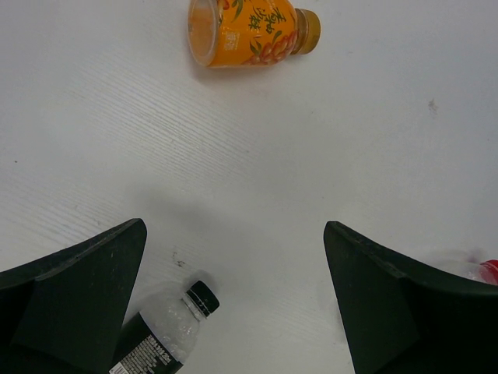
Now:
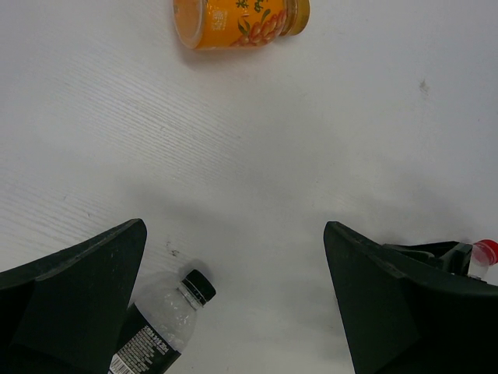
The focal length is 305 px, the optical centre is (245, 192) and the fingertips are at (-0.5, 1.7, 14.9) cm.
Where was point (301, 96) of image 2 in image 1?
[310, 113]
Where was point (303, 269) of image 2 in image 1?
[307, 282]
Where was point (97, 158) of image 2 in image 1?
[108, 168]
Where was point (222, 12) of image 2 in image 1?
[235, 33]
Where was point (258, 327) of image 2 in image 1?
[261, 341]
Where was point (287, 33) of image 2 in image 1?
[298, 52]
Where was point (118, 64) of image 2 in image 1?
[132, 78]
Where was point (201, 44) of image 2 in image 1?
[213, 62]
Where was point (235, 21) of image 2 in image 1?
[247, 42]
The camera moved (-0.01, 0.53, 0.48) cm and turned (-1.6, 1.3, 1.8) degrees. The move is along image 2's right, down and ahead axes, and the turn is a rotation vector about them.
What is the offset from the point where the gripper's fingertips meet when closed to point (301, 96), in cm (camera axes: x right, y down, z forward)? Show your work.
Same point in image 1: (310, 113)
Lens distortion: small
With the camera's turn undone = (310, 113) rotated by (1.6, -1.3, -1.8) degrees = (301, 102)
Shift in y = 102 - 96 = 6 px, too small to triangulate
Depth ~ 32.1 cm
Right of the camera = (x - centre x) * depth / focal length = (301 - 245) * 32.1 / 305 = 5.9 cm
Down from the camera = (y - centre y) * depth / focal length = (96 - 192) * 32.1 / 305 = -10.1 cm
From the fingertips = (right, down, depth) - fingertips = (5.9, -10.1, 32.1) - (-0.5, 1.7, 14.9) = (6.4, -11.8, 17.2) cm
Would closing now pinch that exact spot? no
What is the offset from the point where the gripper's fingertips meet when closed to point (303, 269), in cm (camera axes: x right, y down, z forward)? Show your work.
Same point in image 1: (307, 282)
Lens distortion: small
With the camera's turn undone = (307, 282) rotated by (1.6, -1.3, -1.8) degrees = (302, 271)
Shift in y = 271 - 269 = 2 px, too small to triangulate
Depth ~ 34.1 cm
Right of the camera = (x - centre x) * depth / focal length = (303 - 245) * 34.1 / 305 = 6.5 cm
Down from the camera = (y - centre y) * depth / focal length = (269 - 192) * 34.1 / 305 = 8.6 cm
From the fingertips = (right, down, depth) - fingertips = (6.5, 8.6, 34.1) - (-0.5, 1.7, 14.9) = (7.0, 6.9, 19.2) cm
Would closing now pinch that exact spot? no
